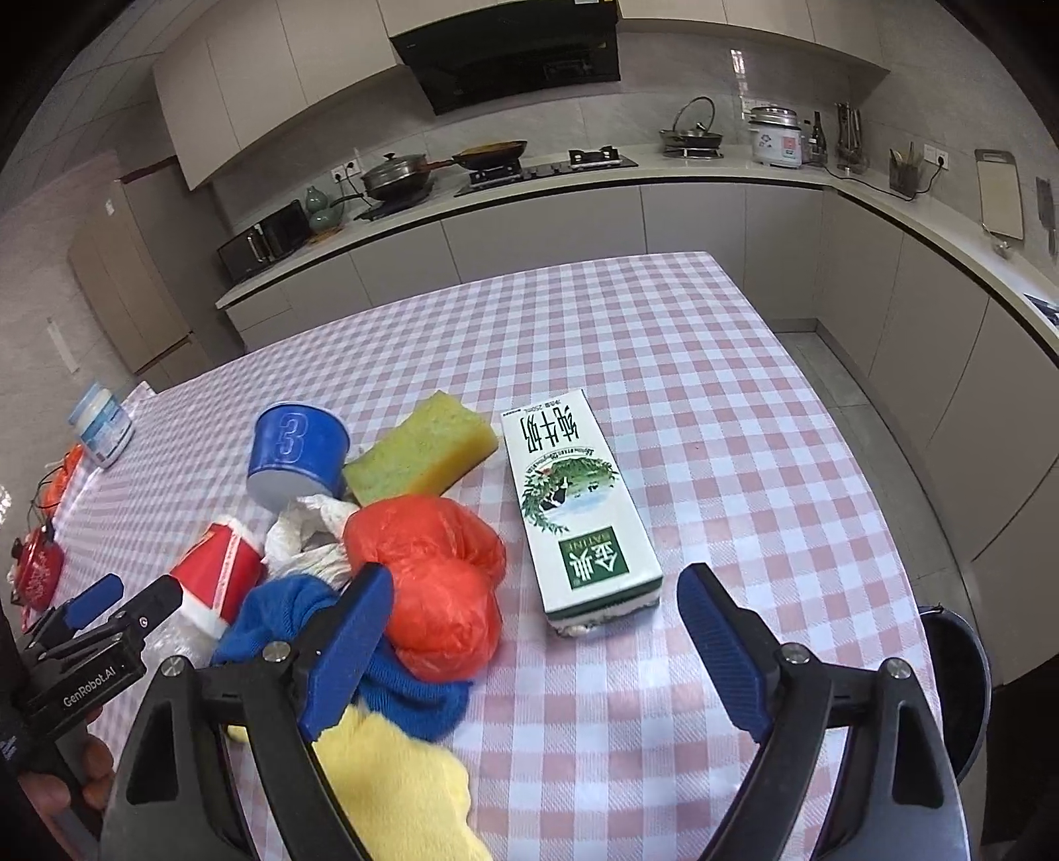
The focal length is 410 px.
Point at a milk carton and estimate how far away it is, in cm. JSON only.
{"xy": [576, 510], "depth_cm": 19.2}
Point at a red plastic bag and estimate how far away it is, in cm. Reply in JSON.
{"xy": [431, 577], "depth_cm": 17.5}
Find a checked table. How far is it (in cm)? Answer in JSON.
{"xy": [729, 411], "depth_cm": 26.1}
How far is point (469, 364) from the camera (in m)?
0.364
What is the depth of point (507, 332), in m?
0.390
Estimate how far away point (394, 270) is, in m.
1.538
